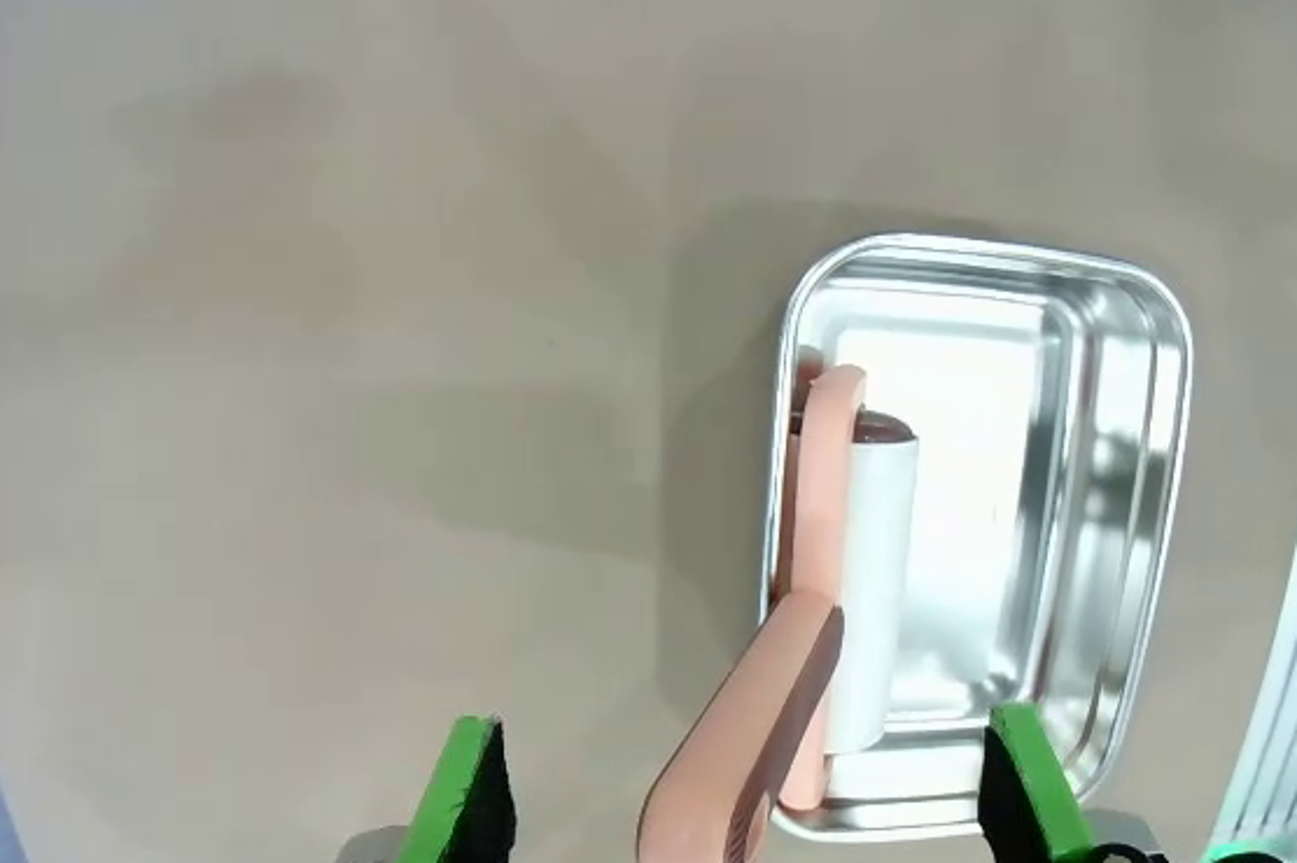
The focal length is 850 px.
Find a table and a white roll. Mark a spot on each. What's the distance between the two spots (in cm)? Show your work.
Table: at (341, 393), depth ≈ 25.8 cm
White roll: at (871, 588), depth ≈ 24.6 cm
Offset across the image ≈ 18.0 cm
Depth offset = 25.8 - 24.6 = 1.2 cm
Straight-line distance = sqrt(offset across the image^2 + depth offset^2) = sqrt(18.0^2 + 1.2^2) = 18.0 cm
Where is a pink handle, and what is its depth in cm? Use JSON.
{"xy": [735, 789], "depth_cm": 13.6}
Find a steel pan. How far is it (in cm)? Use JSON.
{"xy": [1088, 530], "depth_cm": 28.0}
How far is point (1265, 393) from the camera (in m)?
0.295
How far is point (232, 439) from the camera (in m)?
0.257
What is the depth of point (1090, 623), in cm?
27.9
